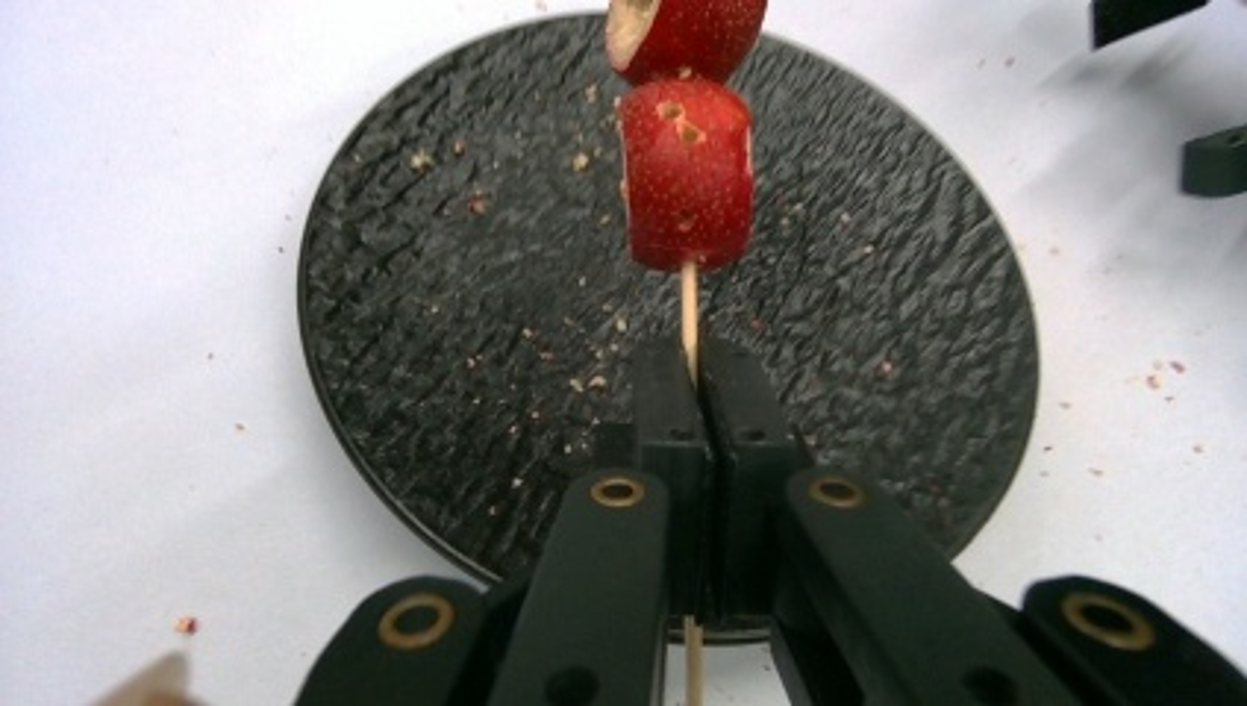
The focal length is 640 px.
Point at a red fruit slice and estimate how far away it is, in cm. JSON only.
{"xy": [686, 122], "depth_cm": 9.2}
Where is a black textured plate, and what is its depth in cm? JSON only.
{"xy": [483, 304], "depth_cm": 17.8}
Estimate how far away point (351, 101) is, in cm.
22.2
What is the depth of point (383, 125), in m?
0.191
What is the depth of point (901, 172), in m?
0.216
